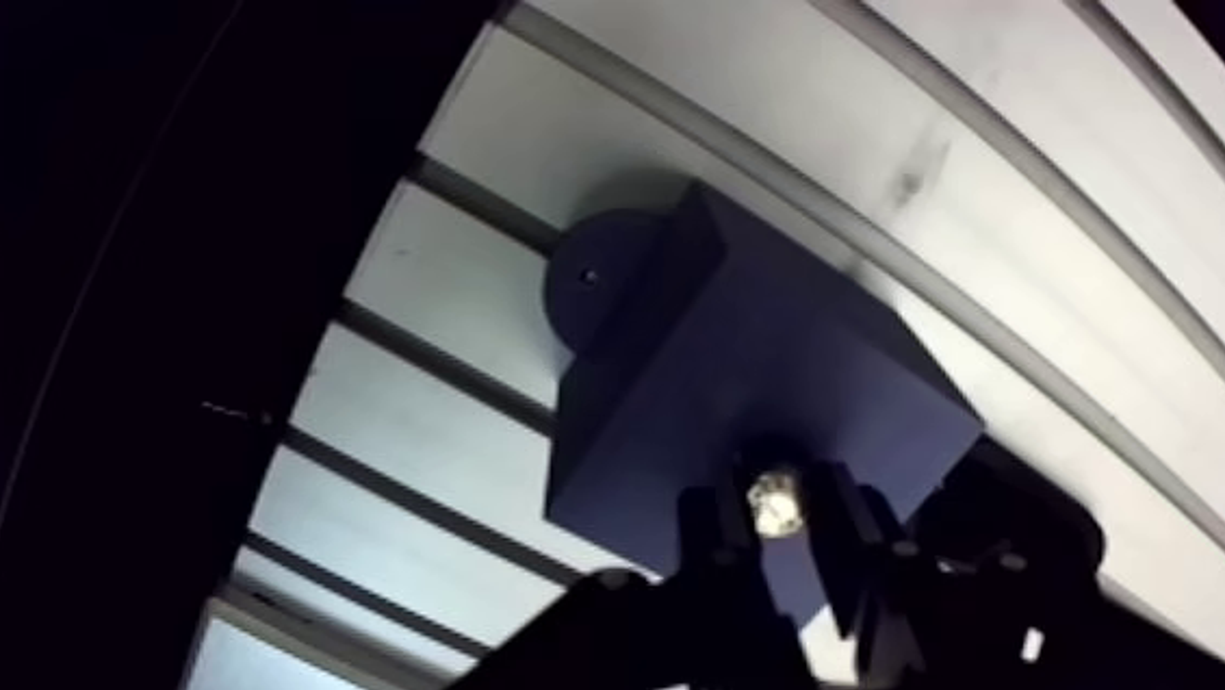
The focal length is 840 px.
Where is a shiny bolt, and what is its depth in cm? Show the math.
Position in the image: (777, 497)
Edges: (767, 471), (782, 537)
Apparent size = √((782 − 767)² + (537 − 471)²) = 68 px
Real size ≈ 1.4 cm
Depth = focal length × real size / apparent size = 840 × 1.4 / 68 = 17.3 cm
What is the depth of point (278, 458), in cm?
26.1
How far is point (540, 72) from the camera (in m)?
0.207
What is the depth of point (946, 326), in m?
0.245
